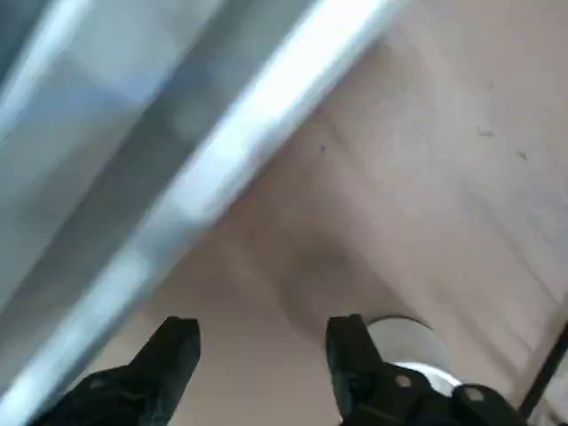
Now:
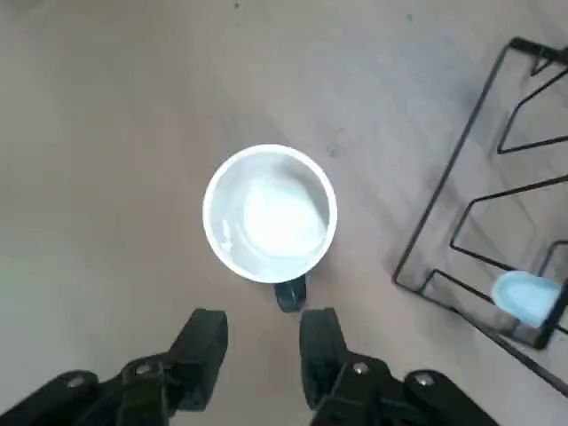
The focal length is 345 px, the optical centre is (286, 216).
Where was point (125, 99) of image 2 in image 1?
[212, 248]
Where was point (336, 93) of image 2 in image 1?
[442, 239]
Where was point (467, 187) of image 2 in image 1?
out of view
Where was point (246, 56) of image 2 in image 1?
[338, 202]
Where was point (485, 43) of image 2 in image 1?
out of view
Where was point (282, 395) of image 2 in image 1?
out of view
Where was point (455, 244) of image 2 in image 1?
out of view
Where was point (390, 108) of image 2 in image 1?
[503, 254]
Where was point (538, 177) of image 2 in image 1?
out of view
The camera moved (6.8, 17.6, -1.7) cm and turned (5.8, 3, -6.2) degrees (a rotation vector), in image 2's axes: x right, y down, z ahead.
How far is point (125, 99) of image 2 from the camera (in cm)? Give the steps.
In image 1: (212, 248)
Lens distortion: small
Without the rotation = (212, 248) rotated by (-5.8, -3, 6.2) degrees = (187, 275)
Shift in y = 275 - 99 = 176 px
Pixels from centre = 275 - 216 = 59 px
Depth = (focal length · move down - pixels from centre · move ahead) / shift = (345 · 17.6 - 59 · (-1.7)) / 176 = (6072 - (-100.3)) / 176 = 6172.3 / 176 = 35.1 cm
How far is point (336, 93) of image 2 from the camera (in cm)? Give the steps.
In image 1: (442, 239)
Lens distortion: small
Without the rotation = (442, 239) rotated by (-5.8, -3, 6.2) degrees = (418, 289)
Shift in y = 289 - 93 = 196 px
Pixels from centre = 289 - 216 = 73 px
Depth = (focal length · move down - pixels from centre · move ahead) / shift = (345 · 17.6 - 73 · (-1.7)) / 196 = (6072 - (-124.1)) / 196 = 6196.1 / 196 = 31.6 cm
